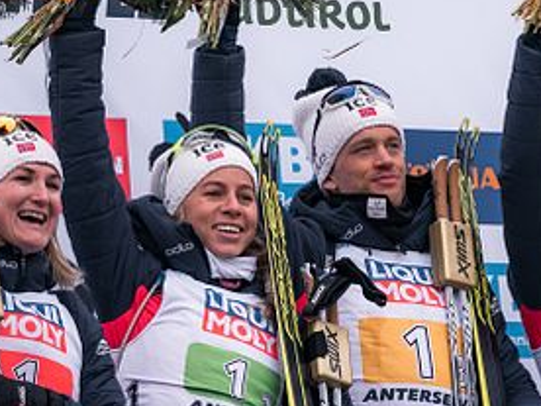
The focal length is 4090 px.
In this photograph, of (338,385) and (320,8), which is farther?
(320,8)

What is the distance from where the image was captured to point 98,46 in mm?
9874

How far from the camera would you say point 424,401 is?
10232 millimetres

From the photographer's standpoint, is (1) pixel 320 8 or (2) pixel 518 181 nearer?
(2) pixel 518 181

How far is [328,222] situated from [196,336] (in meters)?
0.95

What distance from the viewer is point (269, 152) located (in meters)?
10.3

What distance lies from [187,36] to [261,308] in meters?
2.18

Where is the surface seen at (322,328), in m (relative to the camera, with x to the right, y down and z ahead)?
(0.13, 0.30, 9.86)

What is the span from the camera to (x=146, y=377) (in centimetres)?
981

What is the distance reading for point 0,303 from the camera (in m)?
9.13

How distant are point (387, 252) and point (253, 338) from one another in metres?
0.77

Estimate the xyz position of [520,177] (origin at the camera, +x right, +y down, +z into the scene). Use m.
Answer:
(0.64, -0.07, 10.55)

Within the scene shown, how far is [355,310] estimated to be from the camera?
10.4m

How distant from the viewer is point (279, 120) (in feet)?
40.4

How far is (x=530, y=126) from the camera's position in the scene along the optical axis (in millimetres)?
10506

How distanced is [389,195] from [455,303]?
0.44m

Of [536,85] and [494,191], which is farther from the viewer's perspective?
[494,191]

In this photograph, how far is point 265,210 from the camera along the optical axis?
33.1ft

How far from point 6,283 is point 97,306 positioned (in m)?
0.46

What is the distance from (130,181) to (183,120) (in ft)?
2.73

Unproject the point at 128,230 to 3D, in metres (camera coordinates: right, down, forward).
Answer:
(-0.34, 0.07, 9.85)
